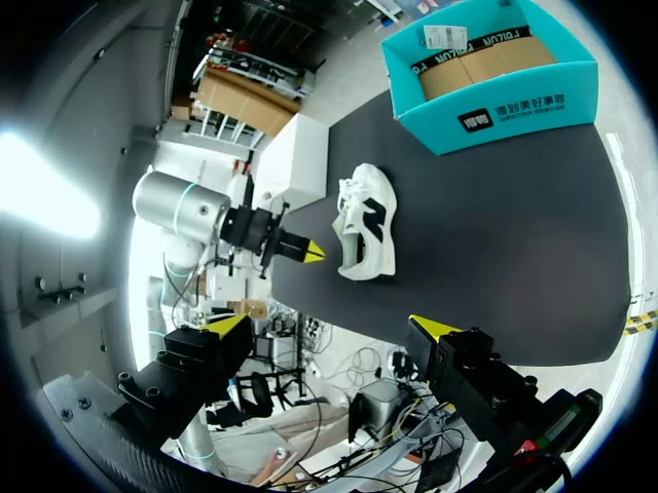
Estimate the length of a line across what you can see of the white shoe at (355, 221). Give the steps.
Physical size ≈ 12.8 cm
Edges: (334, 221), (391, 222)
Apparent size = √((391 - 334)² + (222 - 221)²) = 57 px
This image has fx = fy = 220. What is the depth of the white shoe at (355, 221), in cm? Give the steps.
Distance = focal length · physical size / apparent size = 220 · 12.8 / 57 = 49.4 cm
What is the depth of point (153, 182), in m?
0.277
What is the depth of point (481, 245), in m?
0.319
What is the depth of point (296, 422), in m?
0.979
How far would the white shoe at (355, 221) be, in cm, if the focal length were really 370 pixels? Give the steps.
Distance = focal length · physical size / apparent size = 370 · 12.8 / 57 = 83.1 cm
